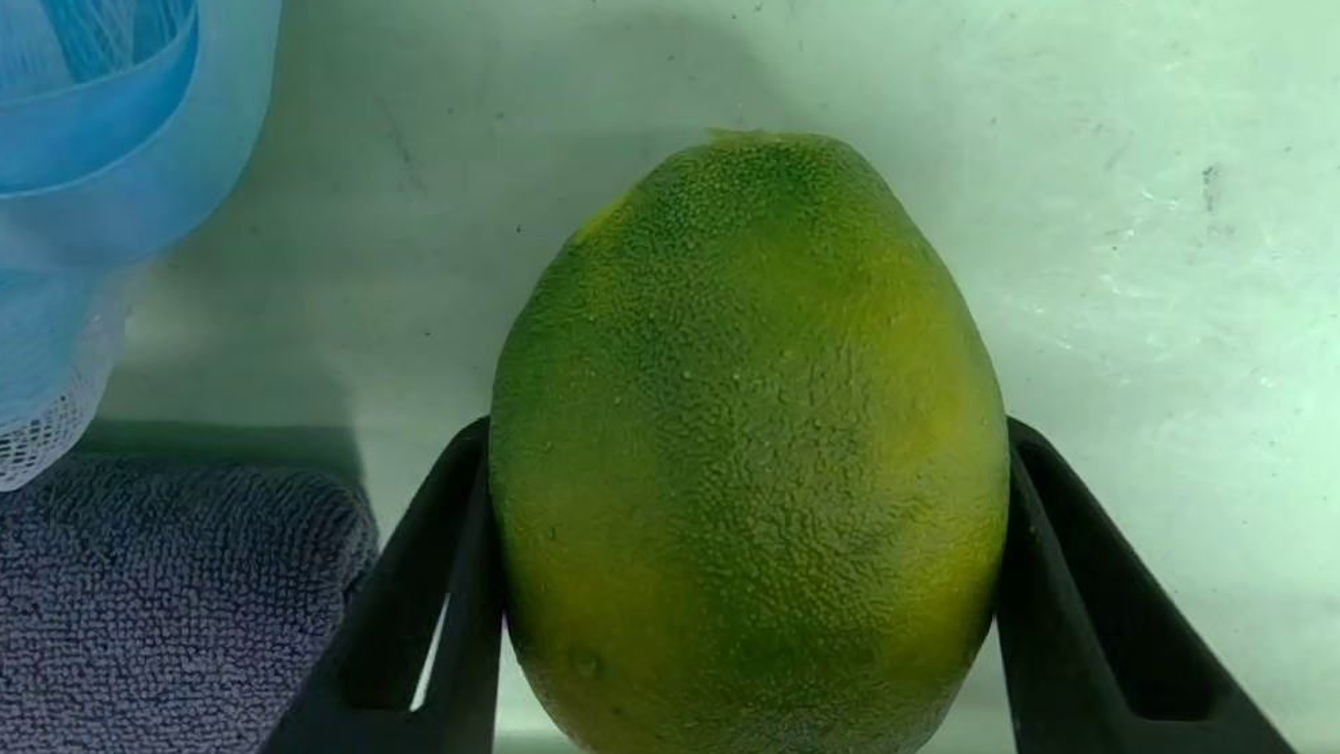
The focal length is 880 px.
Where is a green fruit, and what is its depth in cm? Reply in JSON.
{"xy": [747, 455], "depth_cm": 8.5}
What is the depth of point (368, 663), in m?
0.087
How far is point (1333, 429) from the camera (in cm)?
13.4
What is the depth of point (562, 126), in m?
0.122
